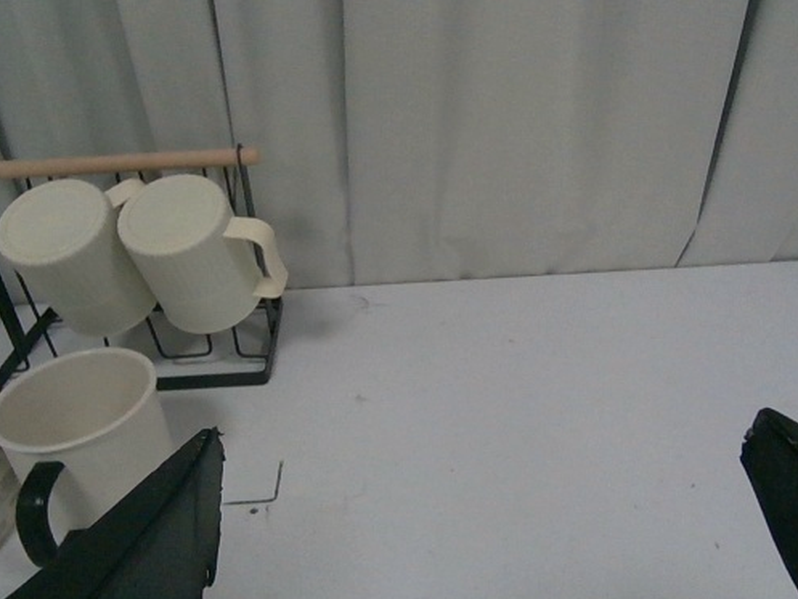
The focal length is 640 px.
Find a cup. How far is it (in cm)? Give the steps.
Location: (193, 256)
Opposite edges: (162, 178), (245, 316)
Size in pixels = √((245 − 162)² + (316 − 178)²) = 161 px
True size ≈ 11.6 cm
Distance from the camera = focal length × true size / size in pixels = 640 × 11.6 / 161 = 46.1 cm
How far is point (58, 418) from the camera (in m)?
0.415
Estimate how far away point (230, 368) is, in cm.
53.4
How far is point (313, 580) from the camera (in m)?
0.368
